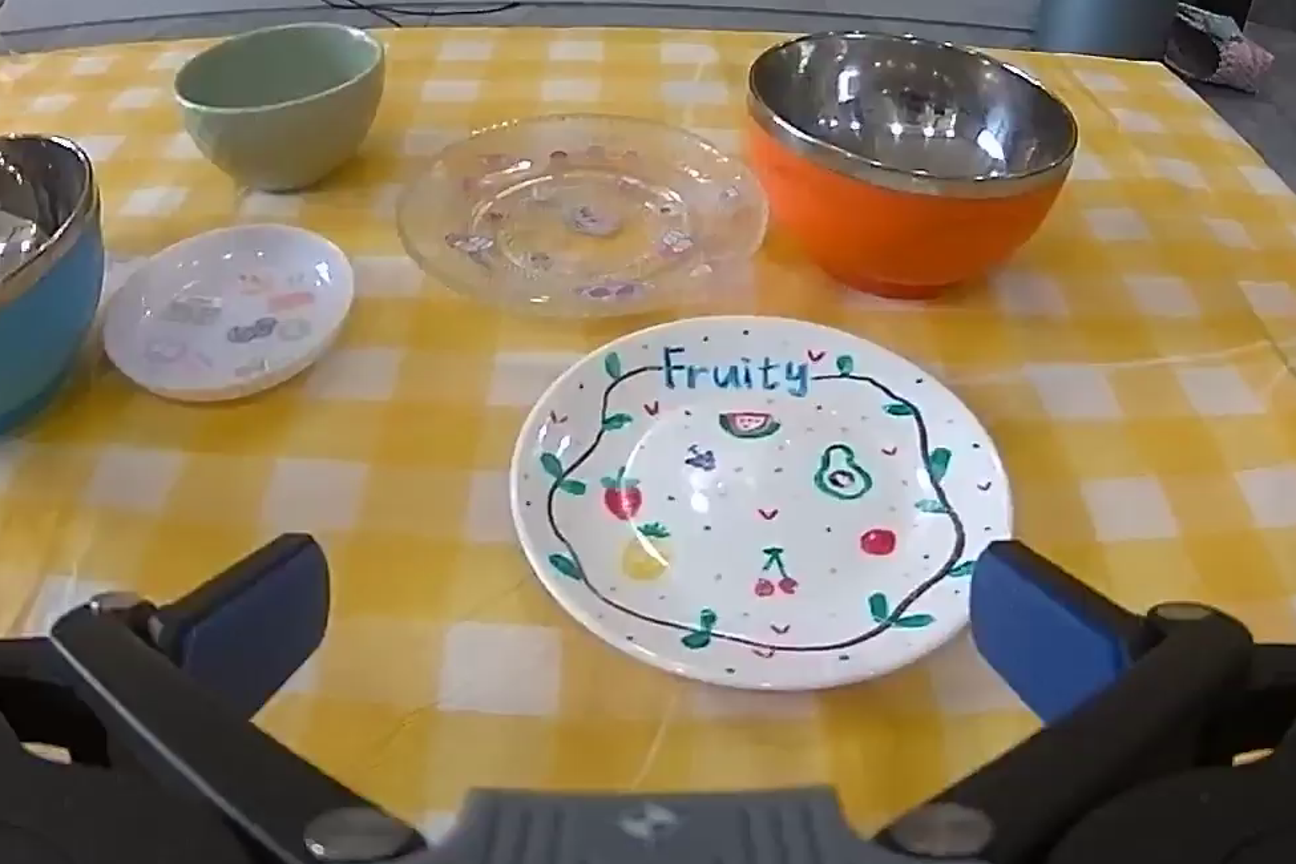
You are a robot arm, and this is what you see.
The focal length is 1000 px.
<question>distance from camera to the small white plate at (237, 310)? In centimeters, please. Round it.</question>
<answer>35 centimeters</answer>
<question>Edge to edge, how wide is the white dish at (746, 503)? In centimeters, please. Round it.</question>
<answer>15 centimeters</answer>
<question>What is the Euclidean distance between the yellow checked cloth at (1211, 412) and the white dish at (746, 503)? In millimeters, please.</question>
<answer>188 millimeters</answer>
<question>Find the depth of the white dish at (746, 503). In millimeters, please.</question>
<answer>289 millimeters</answer>
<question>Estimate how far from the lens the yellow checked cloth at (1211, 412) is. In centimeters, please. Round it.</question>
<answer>33 centimeters</answer>
